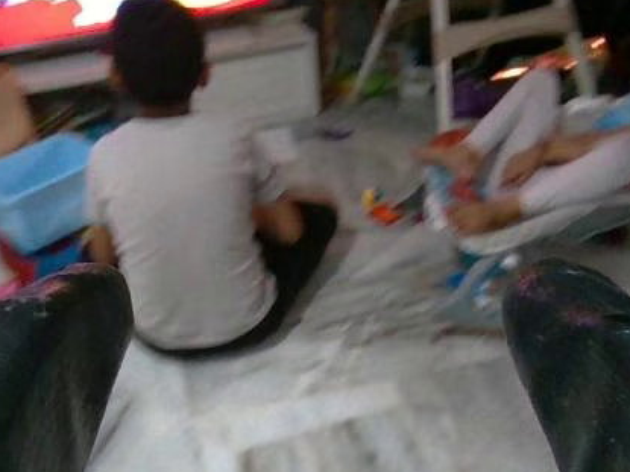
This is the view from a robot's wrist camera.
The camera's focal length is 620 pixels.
Check whether the camera can see a pale grey shirt. Return JSON.

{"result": true}

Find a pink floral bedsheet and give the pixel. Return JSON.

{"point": null}

